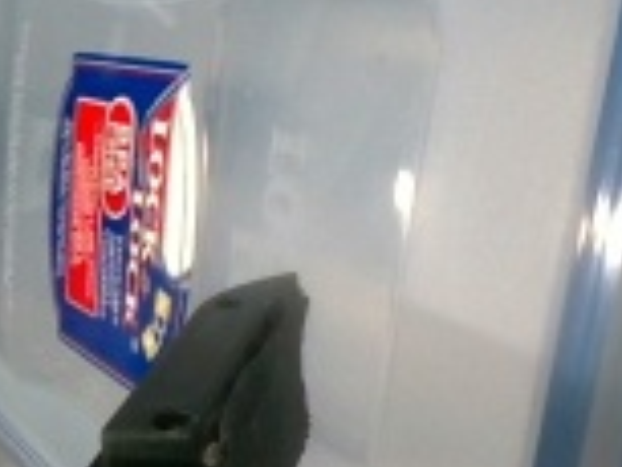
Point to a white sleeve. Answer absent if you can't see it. absent
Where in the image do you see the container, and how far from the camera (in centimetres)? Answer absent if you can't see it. (441, 123), 7.9 centimeters
